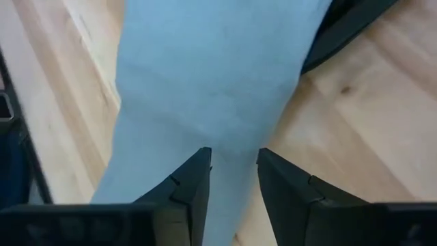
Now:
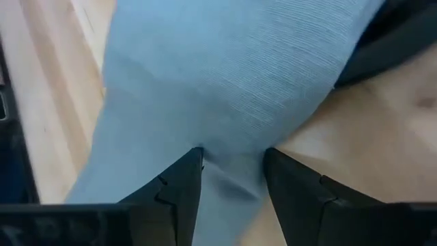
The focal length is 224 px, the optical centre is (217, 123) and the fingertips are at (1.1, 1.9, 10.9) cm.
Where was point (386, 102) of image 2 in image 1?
[321, 89]
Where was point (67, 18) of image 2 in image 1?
[64, 25]
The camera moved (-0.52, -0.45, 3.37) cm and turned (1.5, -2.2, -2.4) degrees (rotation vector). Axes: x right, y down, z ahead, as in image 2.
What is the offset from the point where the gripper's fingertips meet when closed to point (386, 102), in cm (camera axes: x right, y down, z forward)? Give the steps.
Same point in image 1: (321, 89)
Lens distortion: small
Without the rotation = (321, 89) rotated by (-1.5, 2.2, 2.4) degrees = (333, 99)
Parallax in x = 333 - 386 = -53 px
Pixels from centre = 333 - 217 = 116 px
Depth = (focal length × move right - pixels from centre × move ahead) / parallax = (224 × (-0.52) - 116 × 3.37) / (-53) = (-116.48 - 390.92) / (-53) = -507.4 / (-53) = 9.6 cm
Right of the camera ≈ 7.4 cm
Down from the camera ≈ -0.9 cm
Offset = (right, down, depth) - fingertips = (7.4, -0.9, 9.6) - (1.1, 1.9, 10.9) = (6.3, -2.8, -1.3) cm
If I closed now, would that point be between the fingertips? no
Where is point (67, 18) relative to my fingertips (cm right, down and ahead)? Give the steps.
Same point in image 1: (64, 25)
Lens distortion: small
Without the rotation = (64, 25) rotated by (-1.5, 2.2, 2.4) degrees = (82, 28)
Parallax in x = 82 - 67 = 15 px
Pixels from centre = 82 - 217 = -135 px
Depth = (focal length × move right - pixels from centre × move ahead) / parallax = (224 × (-0.52) - (-135) × 3.37) / 15 = (-116.48 - (-454.95)) / 15 = 338.47 / 15 = 22.6 cm
Right of the camera ≈ -15.4 cm
Down from the camera ≈ -10.8 cm
Offset = (right, down, depth) - fingertips = (-15.4, -10.8, 22.6) - (1.1, 1.9, 10.9) = (-16.5, -12.7, 11.7) cm
If I closed now, would that point be between the fingertips? no
